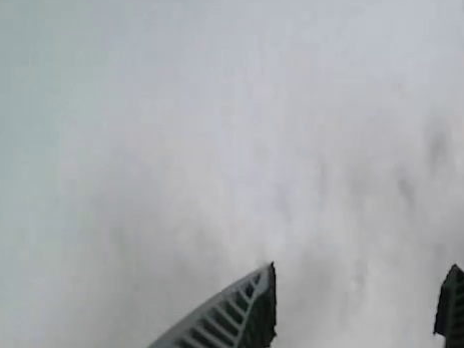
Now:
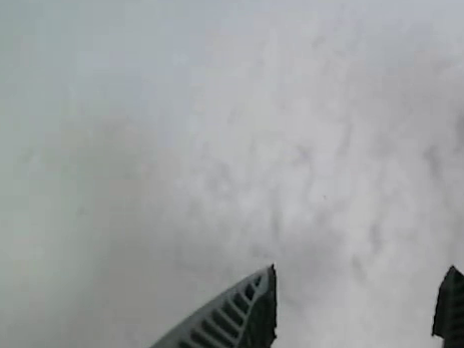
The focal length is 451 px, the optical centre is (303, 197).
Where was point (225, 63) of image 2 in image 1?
[203, 120]
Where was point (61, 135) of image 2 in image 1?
[57, 212]
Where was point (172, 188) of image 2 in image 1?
[165, 247]
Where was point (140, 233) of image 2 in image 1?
[138, 295]
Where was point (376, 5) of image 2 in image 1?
[337, 44]
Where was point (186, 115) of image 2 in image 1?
[171, 175]
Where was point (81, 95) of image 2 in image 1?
[72, 171]
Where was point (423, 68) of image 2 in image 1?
[389, 96]
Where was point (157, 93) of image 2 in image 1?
[142, 158]
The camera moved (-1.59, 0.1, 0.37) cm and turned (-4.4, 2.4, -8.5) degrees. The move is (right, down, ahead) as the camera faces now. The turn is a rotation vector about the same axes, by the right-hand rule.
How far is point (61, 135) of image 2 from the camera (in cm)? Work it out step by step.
Match in image 1: (57, 212)
Lens distortion: small
With the camera's turn undone = (57, 212) rotated by (4.4, -2.4, 8.5) degrees = (34, 138)
Disparity in x = 34 - 61 = -27 px
Pixels from centre = 34 - 303 = -269 px
Depth = (focal length * move right - pixels from centre * move ahead) / disparity = (451 * (-1.59) - (-269) * 0.37) / (-27) = (-717.09 - (-99.53)) / (-27) = -617.56 / (-27) = 22.9 cm
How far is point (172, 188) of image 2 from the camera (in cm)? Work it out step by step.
Match in image 1: (165, 247)
Lens distortion: small
With the camera's turn undone = (165, 247) rotated by (4.4, -2.4, 8.5) degrees = (141, 190)
Disparity in x = 141 - 172 = -31 px
Pixels from centre = 141 - 303 = -162 px
Depth = (focal length * move right - pixels from centre * move ahead) / disparity = (451 * (-1.59) - (-162) * 0.37) / (-31) = (-717.09 - (-59.94)) / (-31) = -657.15 / (-31) = 21.2 cm
